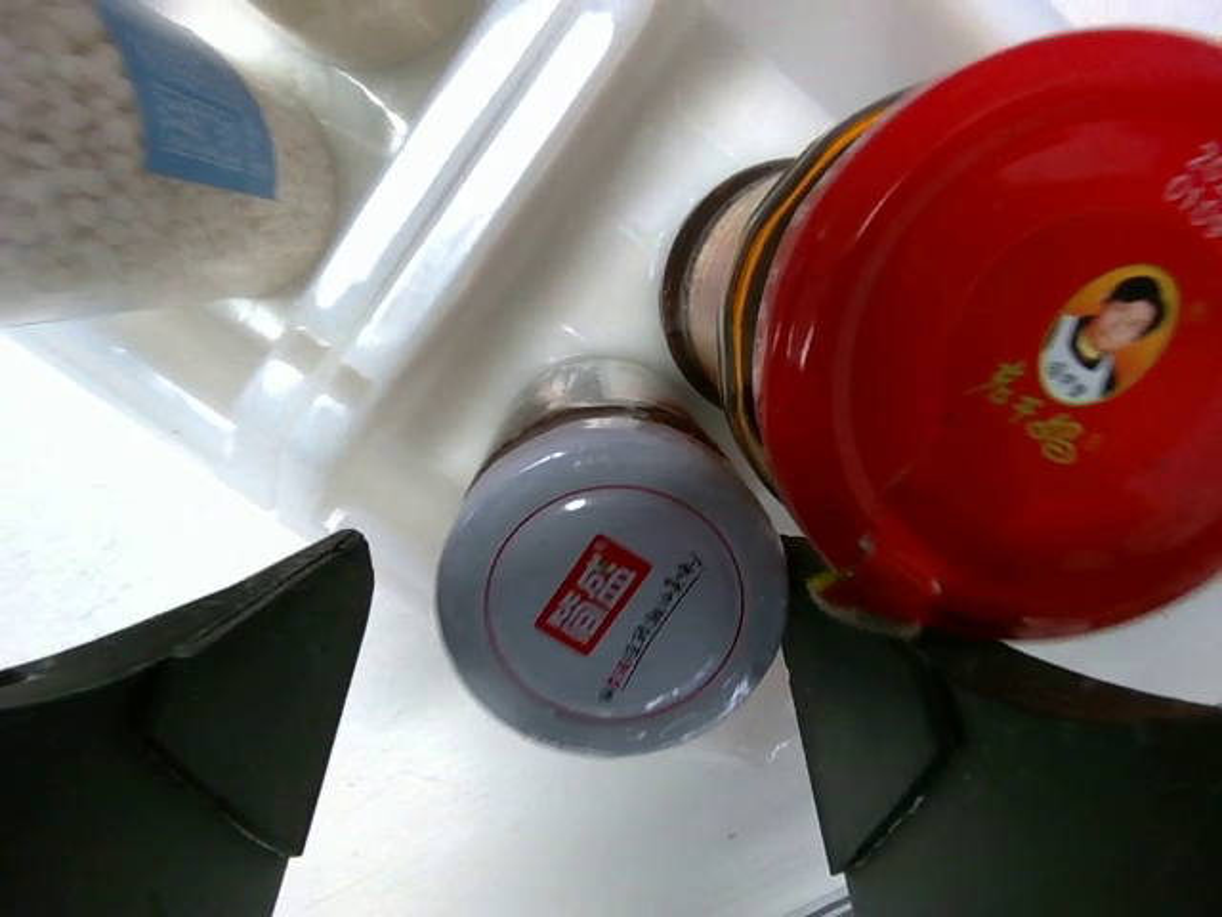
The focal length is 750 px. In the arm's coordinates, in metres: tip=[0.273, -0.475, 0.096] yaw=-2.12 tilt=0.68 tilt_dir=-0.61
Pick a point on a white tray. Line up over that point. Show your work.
White tray: at (476, 172)
Where the gripper would land: (569, 550)
Gap right in the image ≈ -0.016 m
Gap up in the image ≈ 0.071 m
Image right, in the arm's axes = (cos(yaw), sin(yaw)) = (cos(-2.12), sin(-2.12)) = (-0.522, -0.853)
Image up, in the arm's axes = (-sin(yaw), cos(yaw)) = (0.853, -0.522)
Move = gap right × image right + gap up × image up = -0.016 × (-0.522, -0.853) + 0.071 × (0.853, -0.522) = (0.069, -0.023) m
Target = tip + move = (0.273, -0.475) + (0.069, -0.023) = (0.342, -0.498) m
Length of the move = √(0.069² + (-0.023)²) = 0.073 m
Already lined up (within 0.02 m)? 0.073 ≥ 0.02, so no
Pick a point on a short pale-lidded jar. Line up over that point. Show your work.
Short pale-lidded jar: at (611, 606)
Where the gripper would land: (569, 550)
Gap right in the image ≈ 0.006 m
Gap up in the image ≈ 0.001 m
Image right, in the arm's axes = (cos(yaw), sin(yaw)) = (cos(-2.12), sin(-2.12)) = (-0.522, -0.853)
Image up, in the arm's axes = (-sin(yaw), cos(yaw)) = (0.853, -0.522)
Move = gap right × image right + gap up × image up = 0.006 × (-0.522, -0.853) + 0.001 × (0.853, -0.522) = (-0.002, -0.006) m
Target = tip + move = (0.273, -0.475) + (-0.002, -0.006) = (0.271, -0.481) m
Length of the move = √((-0.002)² + (-0.006)²) = 0.006 m
Already lined up (within 0.02 m)? 0.006 < 0.02, so yes
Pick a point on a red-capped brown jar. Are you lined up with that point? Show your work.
Red-capped brown jar: at (993, 327)
Where the gripper would land: (569, 550)
Gap right in the image ≈ 0.045 m
Gap up in the image ≈ 0.046 m
Image right, in the arm's axes = (cos(yaw), sin(yaw)) = (cos(-2.12), sin(-2.12)) = (-0.522, -0.853)
Image up, in the arm's axes = (-sin(yaw), cos(yaw)) = (0.853, -0.522)
Move = gap right × image right + gap up × image up = 0.045 × (-0.522, -0.853) + 0.046 × (0.853, -0.522) = (0.016, -0.062) m
Target = tip + move = (0.273, -0.475) + (0.016, -0.062) = (0.289, -0.537) m
Length of the move = √(0.016² + (-0.062)²) = 0.064 m
Lined up (within 0.02 m)? 0.064 ≥ 0.02, so no
